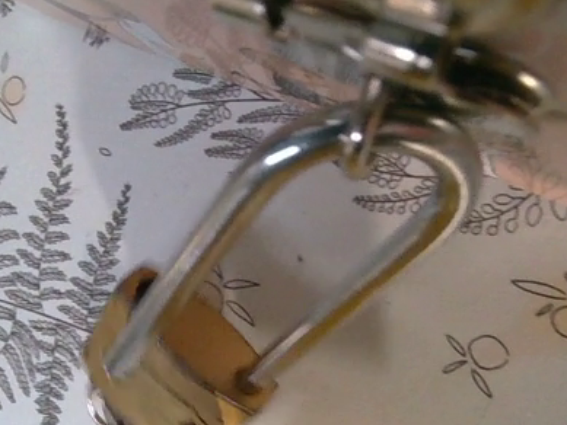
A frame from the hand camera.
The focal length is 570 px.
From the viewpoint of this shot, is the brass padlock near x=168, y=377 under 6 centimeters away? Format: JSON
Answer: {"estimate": false}
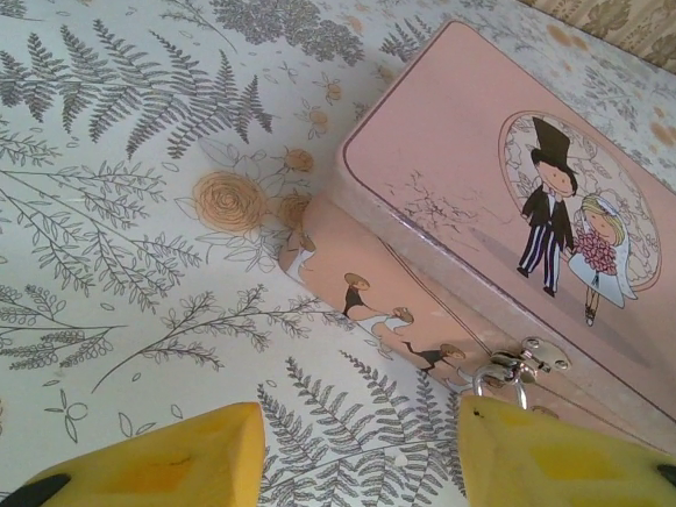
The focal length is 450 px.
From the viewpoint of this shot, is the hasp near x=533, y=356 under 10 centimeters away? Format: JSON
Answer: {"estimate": false}
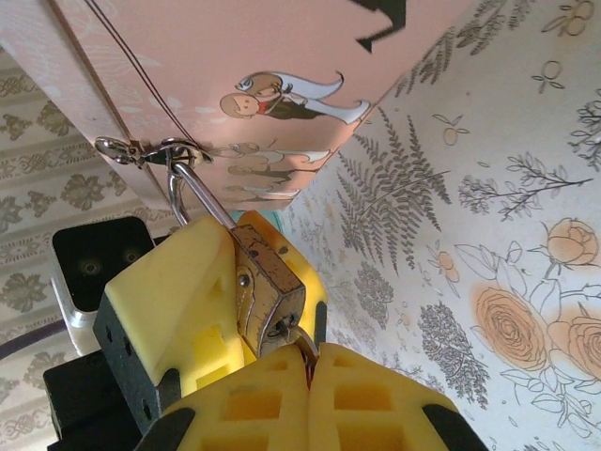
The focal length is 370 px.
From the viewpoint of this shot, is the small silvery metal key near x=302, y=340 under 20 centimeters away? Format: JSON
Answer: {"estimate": true}
